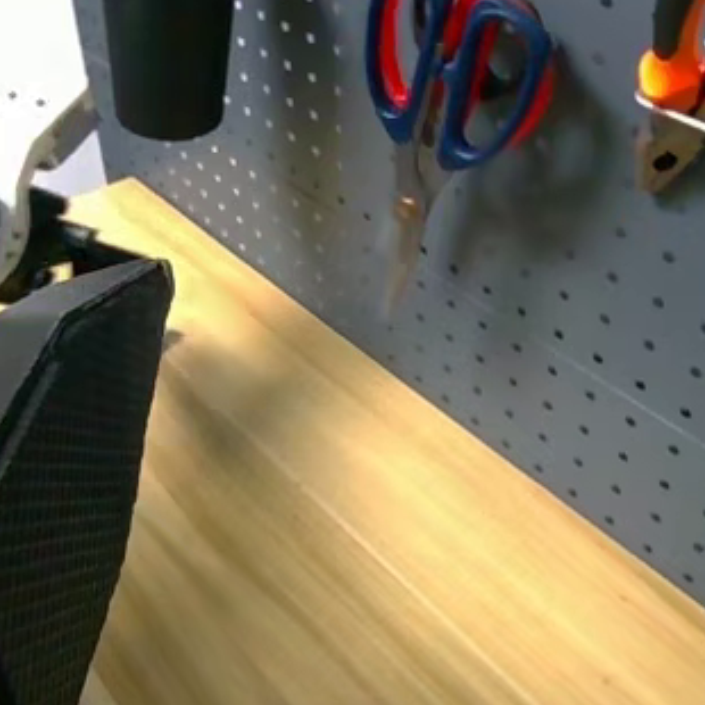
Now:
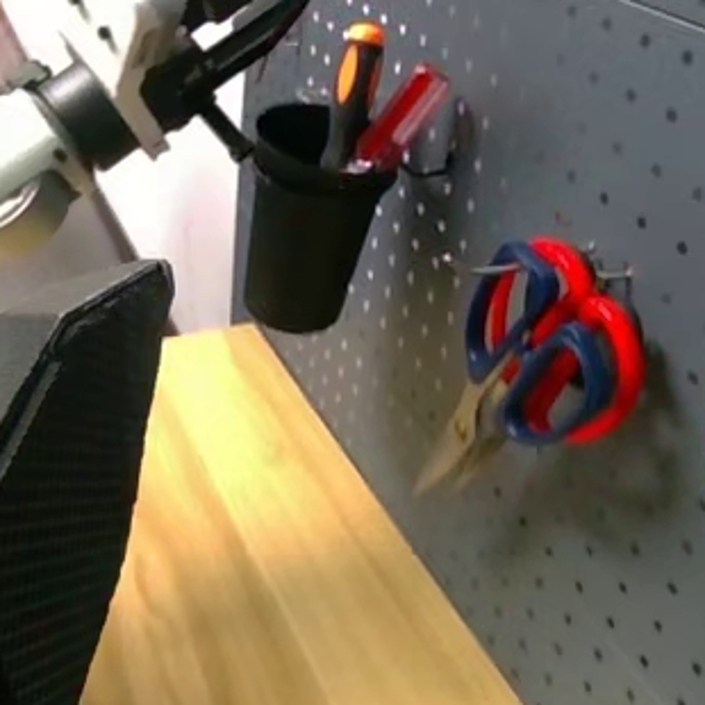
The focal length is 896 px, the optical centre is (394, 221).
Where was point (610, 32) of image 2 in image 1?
out of view
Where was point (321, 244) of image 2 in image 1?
[188, 32]
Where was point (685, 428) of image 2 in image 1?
[600, 111]
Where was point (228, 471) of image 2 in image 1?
hidden
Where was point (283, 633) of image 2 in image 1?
[244, 440]
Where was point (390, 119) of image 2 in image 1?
out of view
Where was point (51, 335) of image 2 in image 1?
on the gripper
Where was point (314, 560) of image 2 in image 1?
[257, 370]
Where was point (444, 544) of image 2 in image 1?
[380, 326]
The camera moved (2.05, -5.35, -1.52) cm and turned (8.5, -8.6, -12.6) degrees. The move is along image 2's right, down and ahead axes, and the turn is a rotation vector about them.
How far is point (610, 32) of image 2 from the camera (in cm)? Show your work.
In image 1: out of view, so can't triangulate
Estimated depth ~ 38.9 cm
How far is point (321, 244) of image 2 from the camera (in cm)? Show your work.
In image 1: (188, 32)
Lens distortion: small
Without the rotation = (188, 32) rotated by (-8.5, 8.6, 12.6) degrees = (358, 145)
Disparity in y = 145 - 244 = -99 px
Pixels from centre = 145 - 221 = -76 px
Depth = (focal length * move down - pixels from centre * move ahead) / disparity = (896 * (-5.35) - (-76) * (-1.52)) / (-99) = (-4793.6 - 115.52) / (-99) = -4909.12 / (-99) = 49.6 cm
